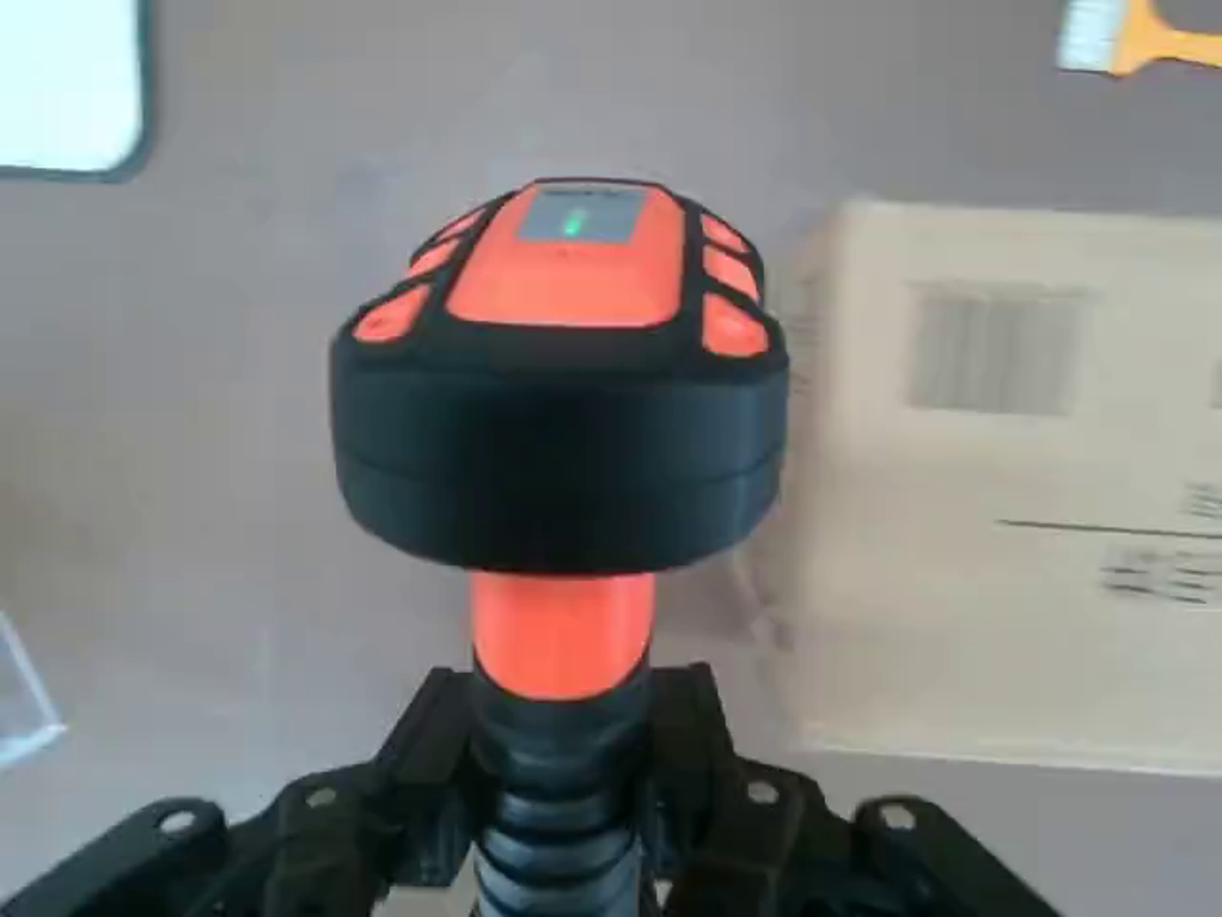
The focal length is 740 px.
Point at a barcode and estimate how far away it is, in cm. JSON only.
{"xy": [995, 348], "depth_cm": 24.4}
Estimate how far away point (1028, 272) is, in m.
0.240
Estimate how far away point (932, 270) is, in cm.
24.1
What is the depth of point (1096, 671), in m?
0.265
